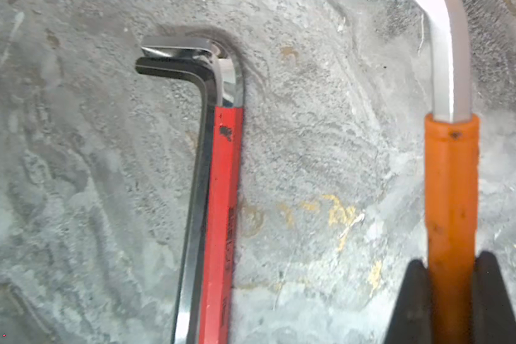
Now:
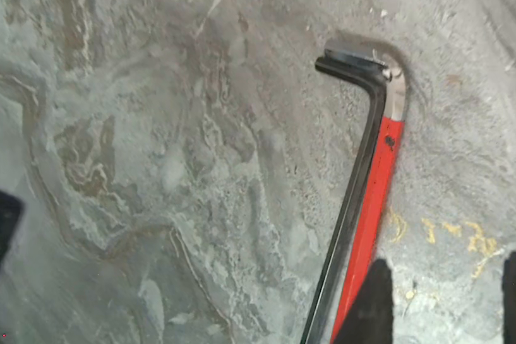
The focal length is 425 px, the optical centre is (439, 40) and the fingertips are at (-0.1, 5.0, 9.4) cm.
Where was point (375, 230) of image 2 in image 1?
[226, 228]
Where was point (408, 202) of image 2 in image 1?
[262, 191]
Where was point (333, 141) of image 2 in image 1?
[173, 146]
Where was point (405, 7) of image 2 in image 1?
out of view
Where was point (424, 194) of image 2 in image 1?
[276, 178]
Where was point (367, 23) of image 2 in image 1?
[190, 11]
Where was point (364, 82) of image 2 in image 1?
[193, 75]
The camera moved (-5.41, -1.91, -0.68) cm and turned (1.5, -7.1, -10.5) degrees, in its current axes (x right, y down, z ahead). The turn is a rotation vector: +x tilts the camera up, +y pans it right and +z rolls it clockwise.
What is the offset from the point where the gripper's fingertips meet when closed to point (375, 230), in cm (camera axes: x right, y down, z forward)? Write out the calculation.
Same point in image 1: (226, 228)
Lens distortion: small
Without the rotation = (226, 228) rotated by (-1.5, 7.1, 10.5) degrees = (257, 195)
Disparity in x = 257 − 375 = -118 px
Pixels from centre = 257 − 439 = -182 px
Depth = (focal length × move right − pixels from centre × move ahead) / disparity = (425 × (-5.41) − (-182) × (-0.68)) / (-118) = (-2299.25 − 123.76) / (-118) = -2423.01 / (-118) = 20.5 cm
Right of the camera ≈ -3.1 cm
Down from the camera ≈ 8.6 cm
Offset = (right, down, depth) − fingertips = (-3.1, 8.6, 20.5) − (-0.1, 5.0, 9.4) = (-3.0, 3.6, 11.1) cm
Is that point where the fingertips would close? no
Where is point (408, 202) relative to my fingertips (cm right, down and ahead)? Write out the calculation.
Same point in image 1: (262, 191)
Lens distortion: small
Without the rotation = (262, 191) rotated by (-1.5, 7.1, 10.5) degrees = (295, 167)
Disparity in x = 295 − 408 = -113 px
Pixels from centre = 295 − 439 = -144 px
Depth = (focal length × move right − pixels from centre × move ahead) / disparity = (425 × (-5.41) − (-144) × (-0.68)) / (-113) = (-2299.25 − 97.92) / (-113) = -2397.17 / (-113) = 21.2 cm
Right of the camera ≈ -1.5 cm
Down from the camera ≈ 7.6 cm
Offset = (right, down, depth) − fingertips = (-1.5, 7.6, 21.2) − (-0.1, 5.0, 9.4) = (-1.4, 2.6, 11.8) cm
Is that point where the fingertips would close? no
